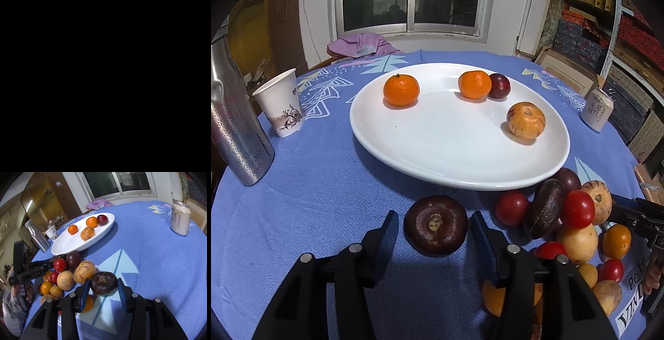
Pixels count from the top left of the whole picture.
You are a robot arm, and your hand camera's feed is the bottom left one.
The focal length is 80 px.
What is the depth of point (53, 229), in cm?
36.1
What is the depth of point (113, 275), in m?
0.116
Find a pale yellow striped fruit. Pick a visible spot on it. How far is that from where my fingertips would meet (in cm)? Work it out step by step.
Where the fingertips would meet: at (104, 282), depth ≈ 12.9 cm
Pale yellow striped fruit: at (84, 271), depth ≈ 12.6 cm
Ahead = object depth - fingertip depth = 12.6 - 12.9 = -0.3 cm
Right of the fingertips ≈ -3.2 cm
Down from the fingertips ≈ -1.8 cm
Distance = sqrt(ahead^2 + right^2 + down^2) = sqrt((-0.3)^2 + (-3.2)^2 + (-1.8)^2) = 3.7 cm
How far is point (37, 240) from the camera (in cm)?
31.2
